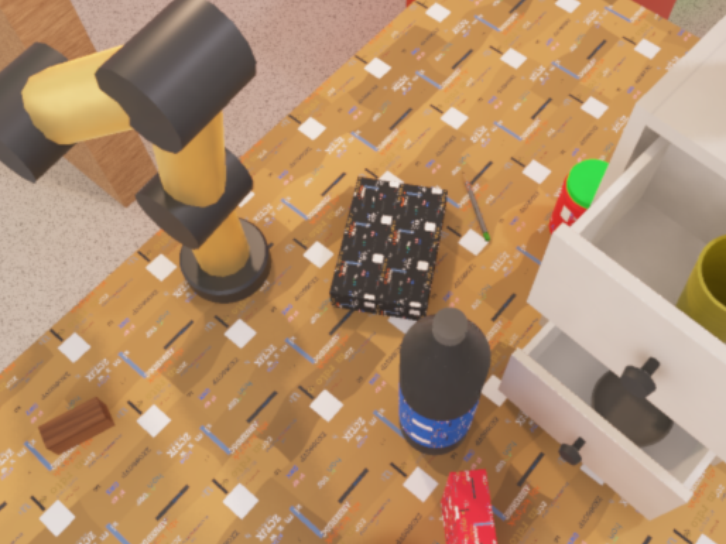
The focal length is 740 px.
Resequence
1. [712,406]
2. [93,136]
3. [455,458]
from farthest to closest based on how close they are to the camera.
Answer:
[455,458], [93,136], [712,406]

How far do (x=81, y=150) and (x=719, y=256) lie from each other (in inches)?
66.35

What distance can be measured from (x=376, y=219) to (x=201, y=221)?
10.25 inches

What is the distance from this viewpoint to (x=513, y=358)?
0.806m

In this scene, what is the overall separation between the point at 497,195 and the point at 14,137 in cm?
62.9

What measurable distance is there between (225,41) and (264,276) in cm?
42.8

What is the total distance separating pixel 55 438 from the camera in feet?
2.922

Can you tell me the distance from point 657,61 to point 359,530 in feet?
2.757

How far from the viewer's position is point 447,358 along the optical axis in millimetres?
660

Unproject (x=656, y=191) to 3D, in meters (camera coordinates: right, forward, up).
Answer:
(0.270, 0.676, 0.074)

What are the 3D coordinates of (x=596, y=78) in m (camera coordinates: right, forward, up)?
(0.363, 1.148, 0.300)

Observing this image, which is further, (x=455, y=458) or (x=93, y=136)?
(x=455, y=458)

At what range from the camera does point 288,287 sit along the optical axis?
39.67 inches

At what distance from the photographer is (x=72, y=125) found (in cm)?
67.6

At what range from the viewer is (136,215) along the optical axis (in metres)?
2.077

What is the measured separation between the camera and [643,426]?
2.888 feet

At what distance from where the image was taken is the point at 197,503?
2.901 feet

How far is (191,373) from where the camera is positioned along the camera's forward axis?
0.958 metres

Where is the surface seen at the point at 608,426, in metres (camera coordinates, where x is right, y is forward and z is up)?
(0.256, 0.763, -0.161)

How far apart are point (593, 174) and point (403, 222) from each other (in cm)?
25.2

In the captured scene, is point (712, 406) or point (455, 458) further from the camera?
point (455, 458)

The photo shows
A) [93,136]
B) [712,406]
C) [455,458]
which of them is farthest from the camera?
[455,458]
